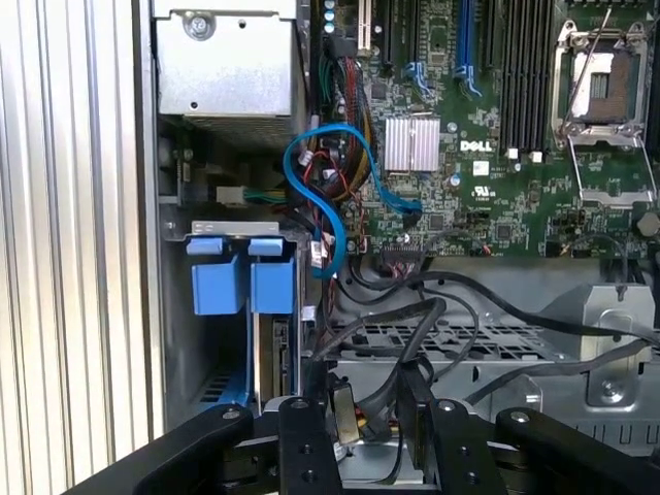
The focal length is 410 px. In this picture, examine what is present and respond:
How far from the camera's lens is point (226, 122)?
20.7 cm

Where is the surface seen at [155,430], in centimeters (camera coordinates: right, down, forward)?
(-8.9, 9.0, 20.6)

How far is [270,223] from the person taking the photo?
20.8 cm

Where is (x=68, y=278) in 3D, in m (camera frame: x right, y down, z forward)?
(-0.230, 0.023, 0.357)

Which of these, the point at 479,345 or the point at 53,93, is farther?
the point at 53,93

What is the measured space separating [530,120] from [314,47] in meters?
0.186

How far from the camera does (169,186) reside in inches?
8.37

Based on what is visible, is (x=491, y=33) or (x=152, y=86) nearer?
(x=152, y=86)

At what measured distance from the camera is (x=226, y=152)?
0.272 metres

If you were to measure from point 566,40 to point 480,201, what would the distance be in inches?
5.82

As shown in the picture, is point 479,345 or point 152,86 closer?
point 152,86

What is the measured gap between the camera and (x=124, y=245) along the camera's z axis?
35.7 cm

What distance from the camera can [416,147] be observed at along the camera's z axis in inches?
13.00

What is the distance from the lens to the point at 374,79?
330 millimetres

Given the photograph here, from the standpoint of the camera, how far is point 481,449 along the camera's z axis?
0.294 feet

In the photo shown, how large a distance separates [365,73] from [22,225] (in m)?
0.322

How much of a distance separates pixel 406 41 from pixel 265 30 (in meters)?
0.180

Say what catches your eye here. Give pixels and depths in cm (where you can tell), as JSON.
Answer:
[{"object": "black wire connector", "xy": [344, 418]}, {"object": "disk", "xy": [273, 288], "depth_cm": 20.9}, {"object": "power supply", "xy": [223, 62], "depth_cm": 18.9}]
